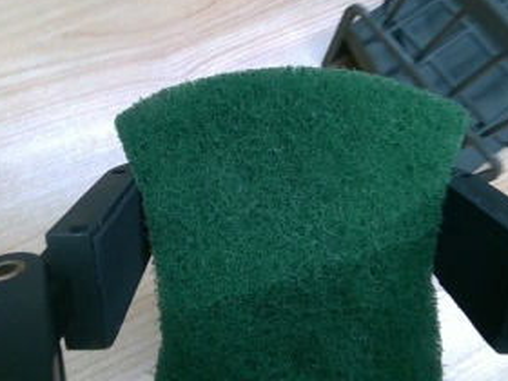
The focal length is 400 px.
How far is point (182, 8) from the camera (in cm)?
22.5
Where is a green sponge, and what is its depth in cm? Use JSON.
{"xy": [291, 158], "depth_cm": 7.0}
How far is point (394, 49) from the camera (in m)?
0.158
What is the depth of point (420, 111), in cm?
7.1
